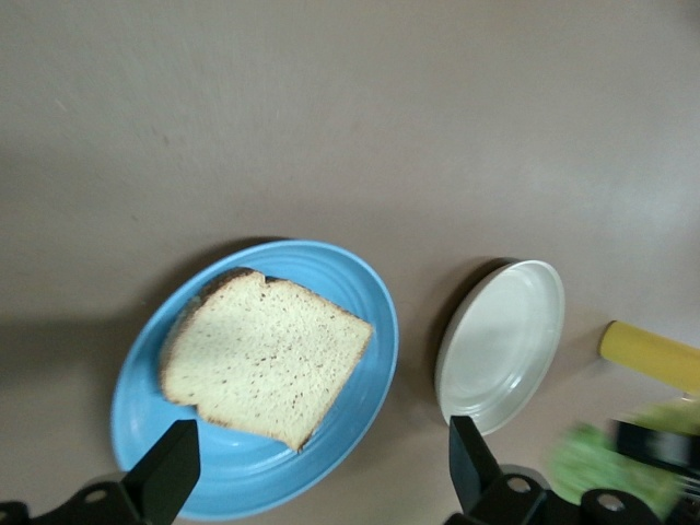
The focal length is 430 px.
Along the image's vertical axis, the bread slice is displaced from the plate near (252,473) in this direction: up.
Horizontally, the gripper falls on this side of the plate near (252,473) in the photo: right
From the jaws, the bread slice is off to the left as seen in the photo.
